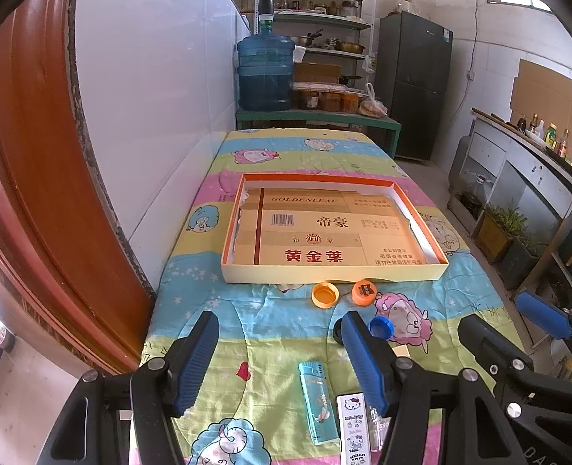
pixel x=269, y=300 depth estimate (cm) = 26.5
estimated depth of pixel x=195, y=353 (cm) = 8.0
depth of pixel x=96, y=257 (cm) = 17.1
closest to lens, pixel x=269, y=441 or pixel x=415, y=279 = pixel x=269, y=441
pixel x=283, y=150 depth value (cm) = 62.8
